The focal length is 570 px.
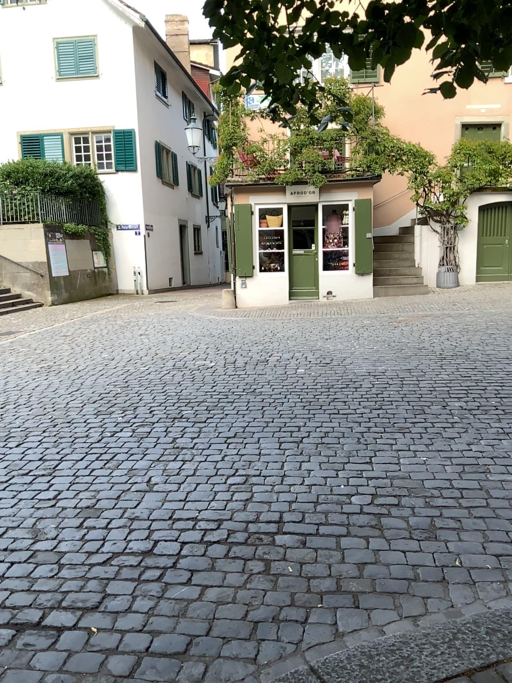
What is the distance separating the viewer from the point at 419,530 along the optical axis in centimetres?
309

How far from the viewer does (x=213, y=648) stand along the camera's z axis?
2.25m

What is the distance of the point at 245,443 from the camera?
4512 mm

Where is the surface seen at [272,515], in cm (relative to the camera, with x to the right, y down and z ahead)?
(9, 103, 334)

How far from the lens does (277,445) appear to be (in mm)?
4426

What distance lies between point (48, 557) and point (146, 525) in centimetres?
55

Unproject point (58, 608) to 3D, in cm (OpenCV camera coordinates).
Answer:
(-89, 121, 255)

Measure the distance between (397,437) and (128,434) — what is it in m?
2.22

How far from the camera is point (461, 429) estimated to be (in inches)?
179

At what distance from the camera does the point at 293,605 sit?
8.18 ft

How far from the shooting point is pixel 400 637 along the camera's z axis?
2.14 meters

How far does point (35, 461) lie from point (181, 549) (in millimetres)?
1839

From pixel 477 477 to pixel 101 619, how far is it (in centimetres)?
247

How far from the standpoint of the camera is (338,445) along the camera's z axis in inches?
172

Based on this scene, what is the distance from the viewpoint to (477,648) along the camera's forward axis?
6.73 ft

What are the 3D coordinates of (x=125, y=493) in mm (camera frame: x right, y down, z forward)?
(-858, 1003, 3688)
